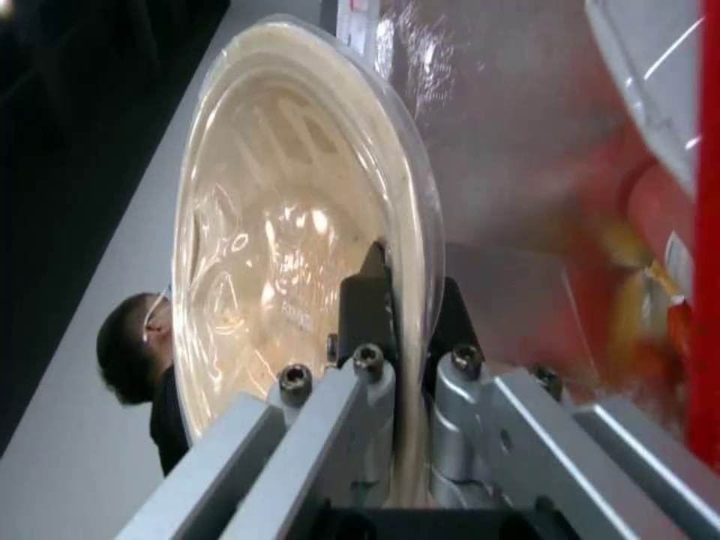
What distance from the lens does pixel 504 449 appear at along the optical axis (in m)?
0.085

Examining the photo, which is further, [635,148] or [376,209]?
[635,148]

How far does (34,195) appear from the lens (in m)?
3.595

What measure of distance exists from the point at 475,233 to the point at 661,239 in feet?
0.490

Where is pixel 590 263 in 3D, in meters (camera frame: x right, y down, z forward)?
(0.234, -0.006, 0.366)

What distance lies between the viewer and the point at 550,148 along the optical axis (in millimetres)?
334

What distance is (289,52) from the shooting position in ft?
0.444

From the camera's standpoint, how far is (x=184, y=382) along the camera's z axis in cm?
19.9

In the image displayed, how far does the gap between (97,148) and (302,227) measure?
4929 mm

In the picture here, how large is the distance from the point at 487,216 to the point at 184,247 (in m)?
0.265

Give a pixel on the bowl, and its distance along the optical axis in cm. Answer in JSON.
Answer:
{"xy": [301, 225], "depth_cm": 18.0}

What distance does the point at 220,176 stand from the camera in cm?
19.0

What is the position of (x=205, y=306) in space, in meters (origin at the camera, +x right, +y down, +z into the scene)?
(-0.084, 0.014, 0.201)

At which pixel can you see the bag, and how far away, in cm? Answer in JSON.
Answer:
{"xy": [525, 150], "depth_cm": 33.3}

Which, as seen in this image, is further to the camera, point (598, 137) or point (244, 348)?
point (598, 137)

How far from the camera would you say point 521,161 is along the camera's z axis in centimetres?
33.7

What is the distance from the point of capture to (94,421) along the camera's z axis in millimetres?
2795

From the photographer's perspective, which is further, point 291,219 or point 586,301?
point 586,301

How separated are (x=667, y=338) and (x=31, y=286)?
4221 millimetres
